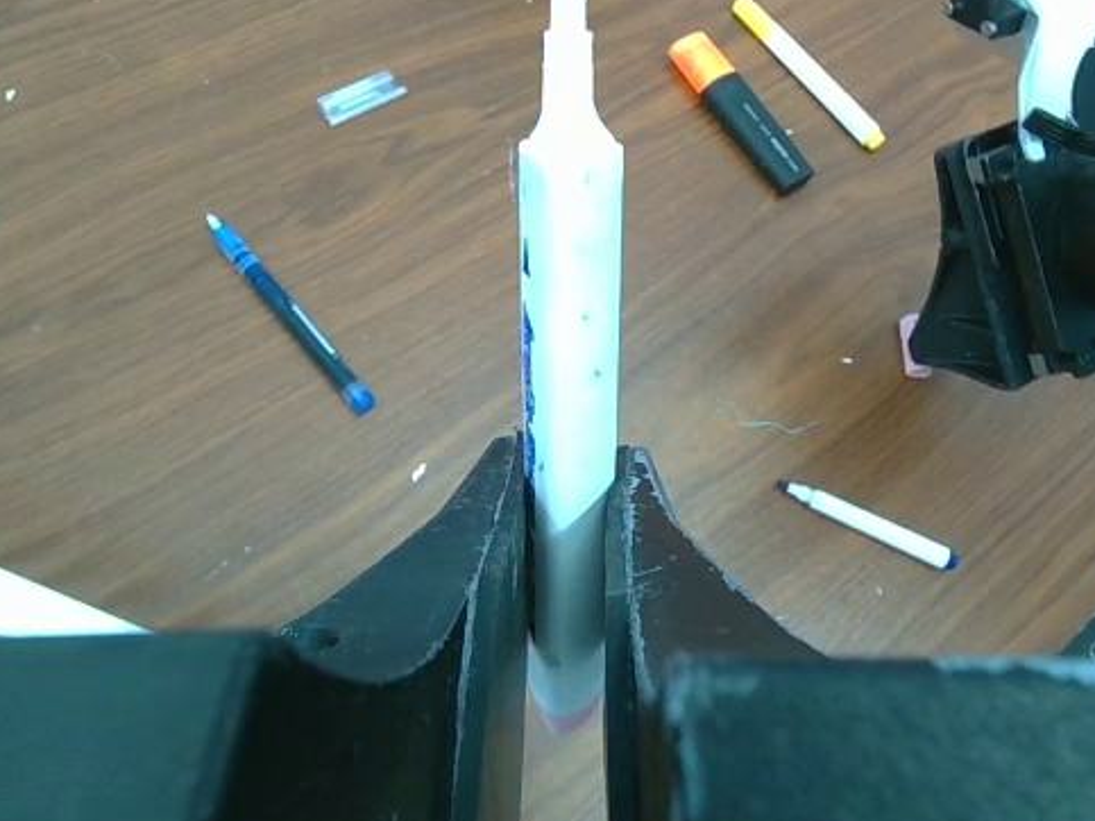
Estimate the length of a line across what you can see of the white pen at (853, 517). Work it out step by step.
Physical span ≈ 8.7 cm
Edge pixels: (780, 484), (955, 563)
Apparent span = √((955 − 780)² + (563 − 484)²) = 192 px
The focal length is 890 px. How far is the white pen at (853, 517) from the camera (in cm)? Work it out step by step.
Depth = focal length × physical span / apparent span = 890 × 8.7 / 192 = 40.3 cm
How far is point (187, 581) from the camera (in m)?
0.342
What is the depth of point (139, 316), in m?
0.384
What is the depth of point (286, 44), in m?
0.461
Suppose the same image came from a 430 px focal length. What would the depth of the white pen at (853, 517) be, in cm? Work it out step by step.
Depth = focal length × physical span / apparent span = 430 × 8.7 / 192 = 19.5 cm
